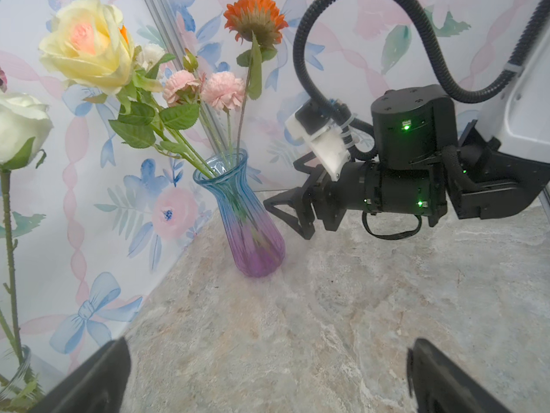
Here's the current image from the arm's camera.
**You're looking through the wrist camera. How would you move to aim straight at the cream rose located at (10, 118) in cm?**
Left 18.9 centimetres and up 3.3 centimetres.

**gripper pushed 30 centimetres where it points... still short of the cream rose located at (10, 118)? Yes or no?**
No.

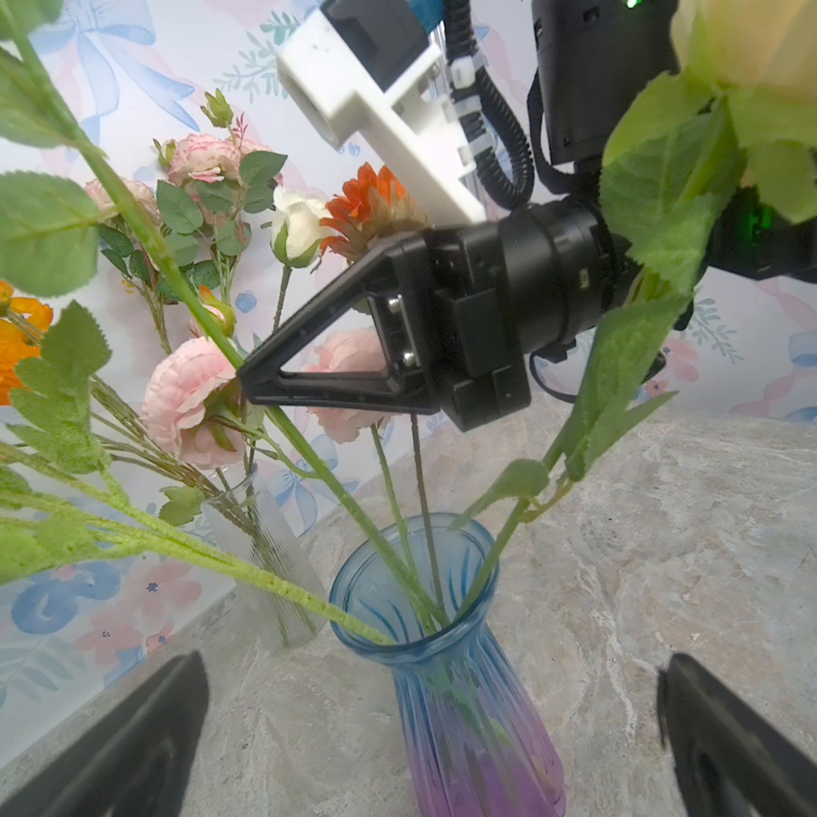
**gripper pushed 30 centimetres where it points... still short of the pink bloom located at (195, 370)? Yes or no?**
No.

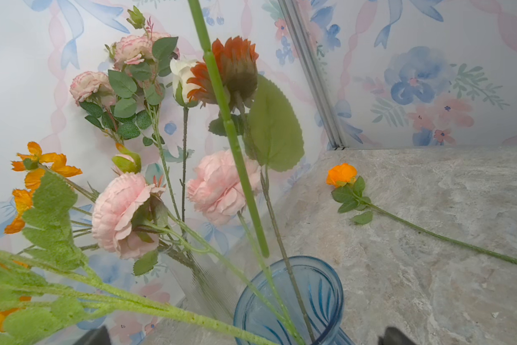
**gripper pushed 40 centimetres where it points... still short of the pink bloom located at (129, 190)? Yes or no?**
No.

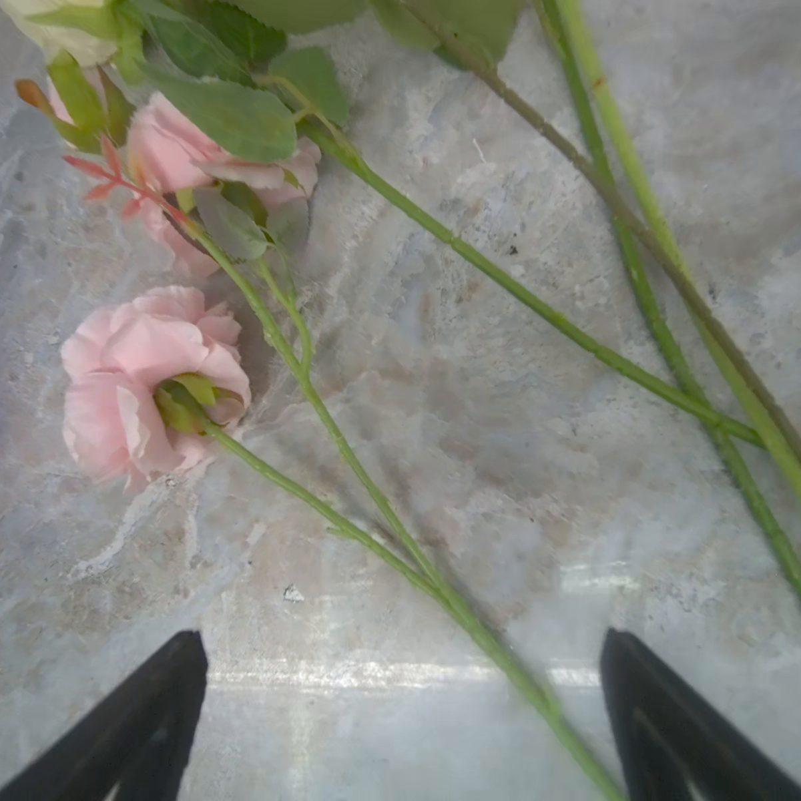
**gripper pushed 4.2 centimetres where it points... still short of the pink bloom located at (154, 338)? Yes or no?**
Yes.

